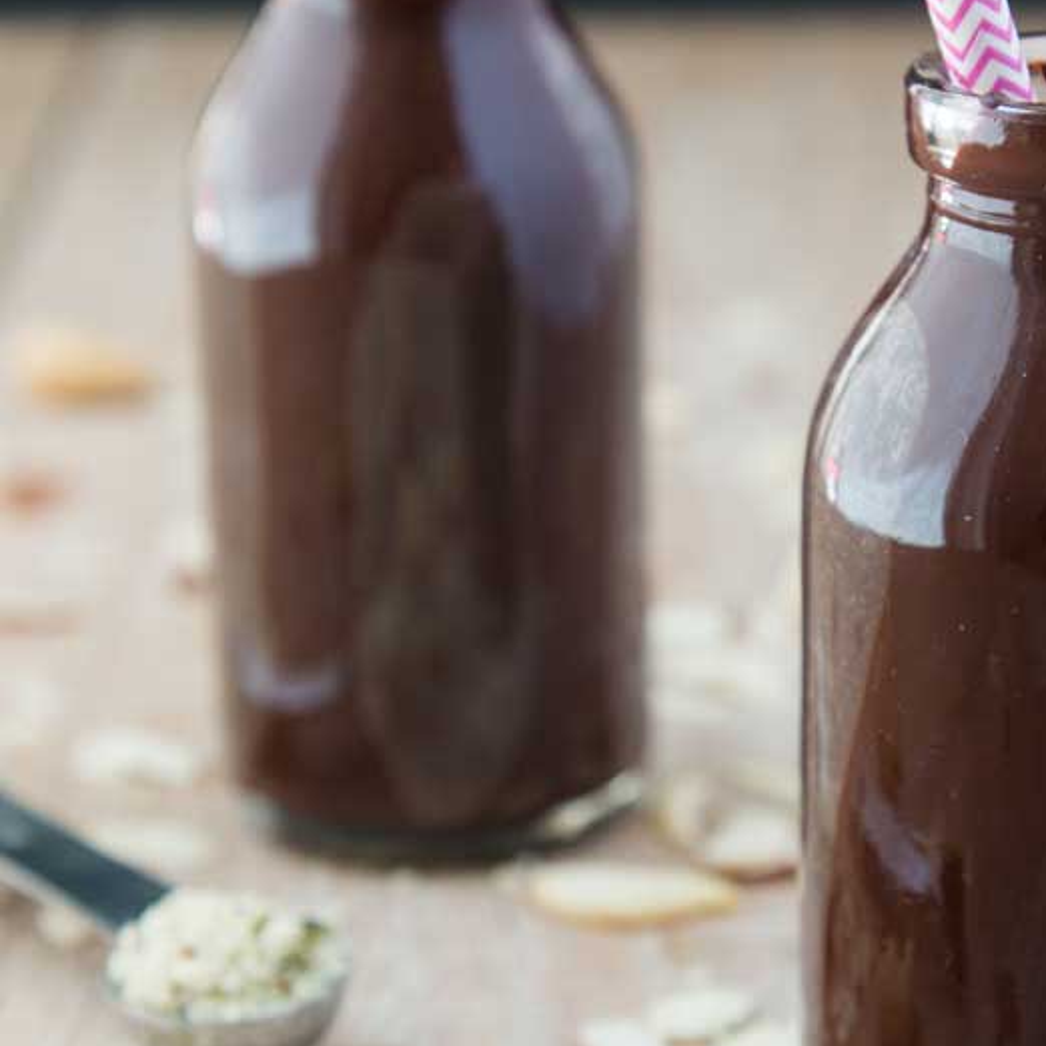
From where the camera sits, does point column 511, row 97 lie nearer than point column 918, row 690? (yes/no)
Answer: no
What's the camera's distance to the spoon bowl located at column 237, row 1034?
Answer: Depth: 0.533 m.
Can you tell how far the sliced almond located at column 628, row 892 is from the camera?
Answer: The depth is 0.587 m.
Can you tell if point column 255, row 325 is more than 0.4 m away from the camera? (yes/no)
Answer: yes
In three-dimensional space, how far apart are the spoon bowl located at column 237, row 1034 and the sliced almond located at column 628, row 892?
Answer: Looks like 0.071 m.
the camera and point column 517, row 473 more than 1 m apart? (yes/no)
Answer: no
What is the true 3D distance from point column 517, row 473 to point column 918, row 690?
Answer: The distance is about 0.122 m.
